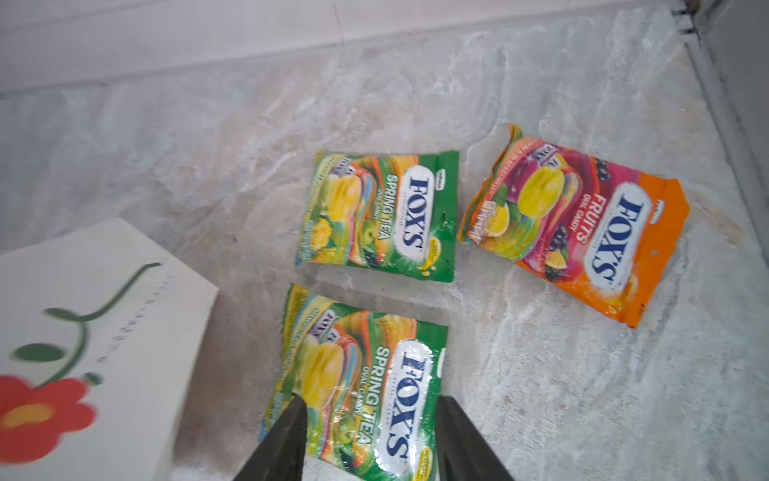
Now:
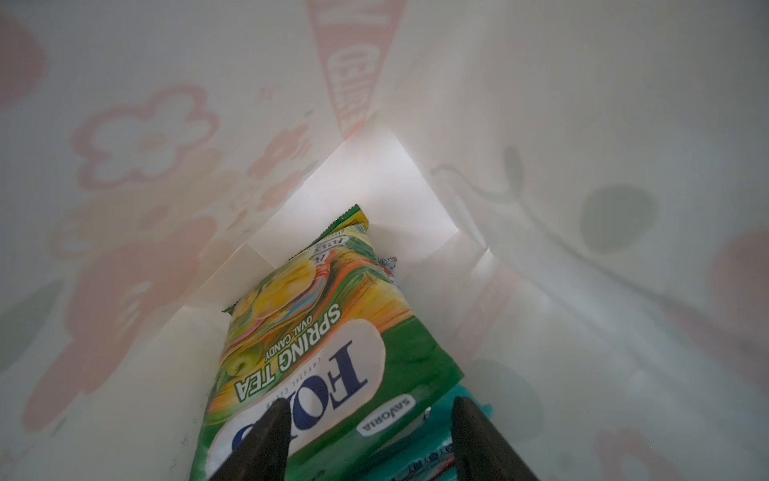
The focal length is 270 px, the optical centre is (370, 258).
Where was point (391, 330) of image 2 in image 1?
moved
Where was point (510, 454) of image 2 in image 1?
on the gripper
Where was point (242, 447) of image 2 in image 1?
on the gripper
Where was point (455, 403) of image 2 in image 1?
on the gripper
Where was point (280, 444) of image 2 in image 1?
on the gripper
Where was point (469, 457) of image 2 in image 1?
on the gripper
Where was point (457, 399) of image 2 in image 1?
on the gripper
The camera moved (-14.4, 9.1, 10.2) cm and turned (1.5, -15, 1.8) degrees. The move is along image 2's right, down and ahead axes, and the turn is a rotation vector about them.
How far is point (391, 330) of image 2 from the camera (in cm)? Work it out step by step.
Match in image 1: it moved, so can't triangulate
Estimated depth ≈ 11.4 cm
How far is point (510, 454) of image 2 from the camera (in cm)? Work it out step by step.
Match in image 1: it moves with the camera, so can't triangulate
Estimated depth ≈ 6.7 cm
